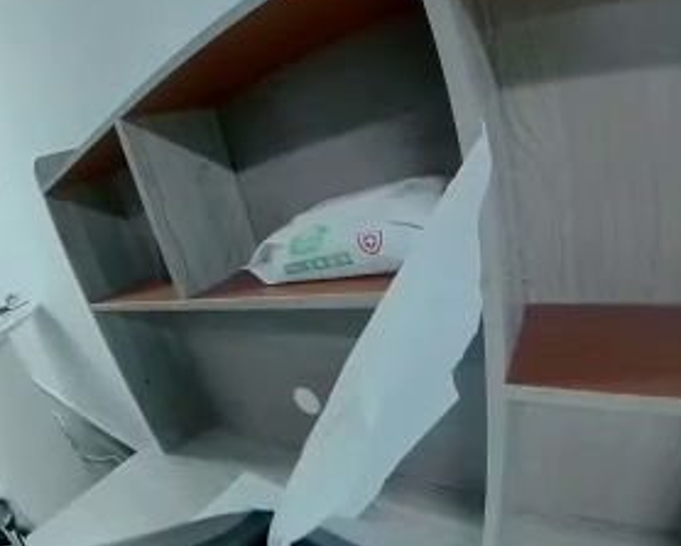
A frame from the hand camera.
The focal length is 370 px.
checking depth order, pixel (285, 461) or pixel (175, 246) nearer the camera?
pixel (175, 246)

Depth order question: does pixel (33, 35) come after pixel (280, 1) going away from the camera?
yes

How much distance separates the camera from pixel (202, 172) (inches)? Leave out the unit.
16.2

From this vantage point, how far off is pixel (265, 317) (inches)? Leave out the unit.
20.7

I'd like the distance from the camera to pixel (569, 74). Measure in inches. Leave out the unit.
10.1

